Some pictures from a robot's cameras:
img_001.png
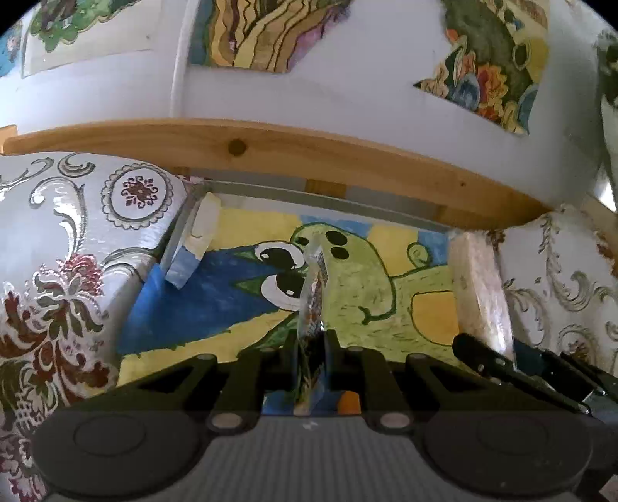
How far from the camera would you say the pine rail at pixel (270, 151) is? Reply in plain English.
That's 292 mm.
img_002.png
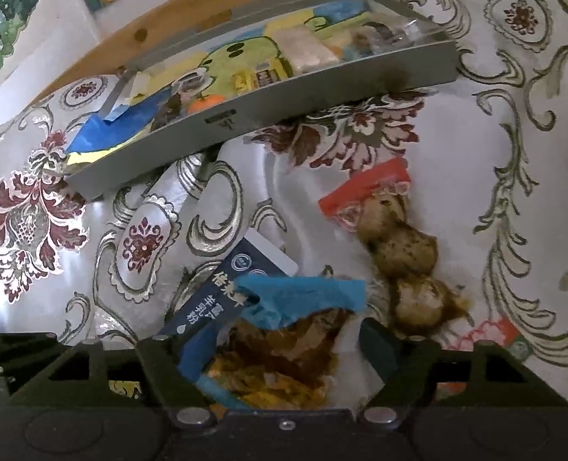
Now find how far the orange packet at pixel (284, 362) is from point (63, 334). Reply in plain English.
Roughly 212 mm in a straight line.
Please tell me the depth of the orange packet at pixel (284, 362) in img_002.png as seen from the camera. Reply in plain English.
Roughly 145 mm from the viewpoint.
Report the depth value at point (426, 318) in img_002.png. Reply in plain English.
About 144 mm.
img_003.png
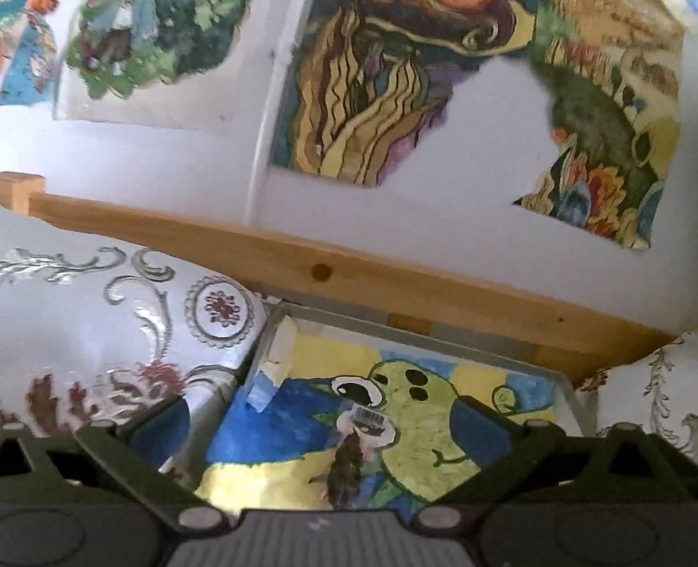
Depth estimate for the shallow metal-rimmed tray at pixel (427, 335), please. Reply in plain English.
Maybe 451 mm.
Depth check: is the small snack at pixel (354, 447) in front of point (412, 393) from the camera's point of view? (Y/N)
Y
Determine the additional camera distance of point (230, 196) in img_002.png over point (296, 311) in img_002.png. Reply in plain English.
It's 59 mm farther away.
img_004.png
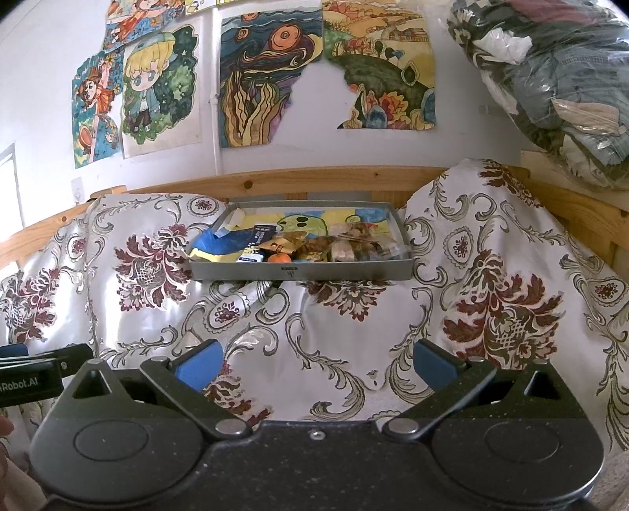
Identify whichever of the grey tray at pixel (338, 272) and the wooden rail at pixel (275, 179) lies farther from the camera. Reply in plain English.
It's the wooden rail.
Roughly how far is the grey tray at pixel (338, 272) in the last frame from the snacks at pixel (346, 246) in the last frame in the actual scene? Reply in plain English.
Around 54 mm, point to point.
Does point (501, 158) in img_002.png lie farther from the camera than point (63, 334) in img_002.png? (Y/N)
N
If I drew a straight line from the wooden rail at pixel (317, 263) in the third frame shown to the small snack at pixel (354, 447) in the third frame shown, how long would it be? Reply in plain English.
roughly 190 mm
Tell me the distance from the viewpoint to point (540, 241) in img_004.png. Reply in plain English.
Point (540, 241) in img_004.png sits about 339 mm away.
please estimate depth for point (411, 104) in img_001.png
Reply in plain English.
331 mm or so.
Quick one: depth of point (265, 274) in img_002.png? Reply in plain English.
186 mm or so.
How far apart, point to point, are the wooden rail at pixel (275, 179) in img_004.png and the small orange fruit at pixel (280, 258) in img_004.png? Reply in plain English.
About 263 mm apart.
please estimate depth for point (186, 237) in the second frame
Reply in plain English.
208 mm from the camera.
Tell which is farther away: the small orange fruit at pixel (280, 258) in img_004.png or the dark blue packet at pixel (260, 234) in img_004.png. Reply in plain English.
My answer is the dark blue packet.
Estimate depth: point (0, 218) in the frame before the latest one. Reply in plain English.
267 mm or so.
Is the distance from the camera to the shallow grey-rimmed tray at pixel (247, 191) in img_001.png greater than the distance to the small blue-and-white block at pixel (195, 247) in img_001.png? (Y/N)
Y
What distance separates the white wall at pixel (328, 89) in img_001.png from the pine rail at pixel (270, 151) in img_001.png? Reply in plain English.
About 122 mm apart.
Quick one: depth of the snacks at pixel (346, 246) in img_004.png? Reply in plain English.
Approximately 465 mm.
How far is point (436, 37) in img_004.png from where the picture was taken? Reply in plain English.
Around 515 mm.
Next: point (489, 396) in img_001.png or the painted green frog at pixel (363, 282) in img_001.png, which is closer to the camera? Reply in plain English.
Point (489, 396) in img_001.png is nearer the lens.
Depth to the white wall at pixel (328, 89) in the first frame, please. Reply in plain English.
That's 313 mm.
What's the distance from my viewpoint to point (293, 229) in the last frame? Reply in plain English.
It's about 597 mm away.
